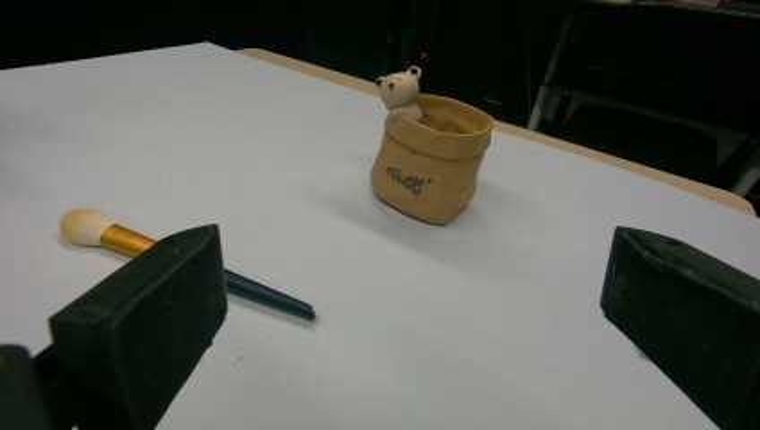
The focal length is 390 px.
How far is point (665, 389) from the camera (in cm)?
20.5
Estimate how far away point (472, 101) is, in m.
2.091
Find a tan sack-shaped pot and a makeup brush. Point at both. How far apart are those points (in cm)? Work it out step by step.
Tan sack-shaped pot: at (423, 178), depth ≈ 27.9 cm
Makeup brush: at (88, 228), depth ≈ 24.4 cm
Gap across the image ≈ 21.8 cm
Depth gap = 27.9 - 24.4 = 3.5 cm
Total distance = √(gap across the image² + depth gap²) = √(21.8² + 3.5²) = 22.1 cm
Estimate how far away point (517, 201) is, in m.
0.342
